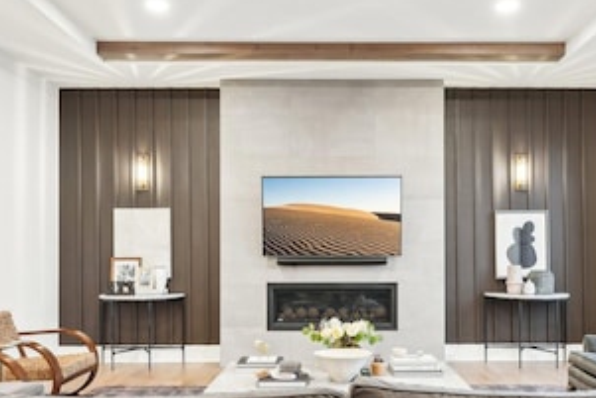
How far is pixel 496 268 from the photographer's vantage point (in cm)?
674

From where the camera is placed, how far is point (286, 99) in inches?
260

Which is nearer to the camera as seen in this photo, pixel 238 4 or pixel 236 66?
pixel 238 4

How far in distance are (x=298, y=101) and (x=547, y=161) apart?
2633mm

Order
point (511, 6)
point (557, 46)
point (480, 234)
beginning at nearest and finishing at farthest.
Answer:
point (511, 6) → point (557, 46) → point (480, 234)

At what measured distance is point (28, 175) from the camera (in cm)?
636

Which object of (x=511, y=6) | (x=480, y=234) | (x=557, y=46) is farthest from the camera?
(x=480, y=234)

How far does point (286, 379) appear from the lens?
12.4ft

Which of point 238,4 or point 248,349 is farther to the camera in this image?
point 248,349

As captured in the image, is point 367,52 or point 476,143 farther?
point 476,143

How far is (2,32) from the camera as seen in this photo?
535 centimetres

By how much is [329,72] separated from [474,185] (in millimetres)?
1905

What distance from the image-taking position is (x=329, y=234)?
21.2 ft

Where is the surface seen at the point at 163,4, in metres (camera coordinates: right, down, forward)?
(-0.94, -1.36, 4.92)

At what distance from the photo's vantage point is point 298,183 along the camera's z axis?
255 inches

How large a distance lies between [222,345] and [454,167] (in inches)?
116

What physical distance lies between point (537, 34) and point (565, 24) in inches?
10.8

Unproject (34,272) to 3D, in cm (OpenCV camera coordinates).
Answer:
(-246, 70, 640)

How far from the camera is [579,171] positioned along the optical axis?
22.4 ft

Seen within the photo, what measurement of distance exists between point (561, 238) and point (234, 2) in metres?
4.11

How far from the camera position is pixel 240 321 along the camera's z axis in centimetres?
641

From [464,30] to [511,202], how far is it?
2.16 metres

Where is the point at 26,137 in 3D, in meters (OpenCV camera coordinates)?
(-2.47, -0.55, 6.34)
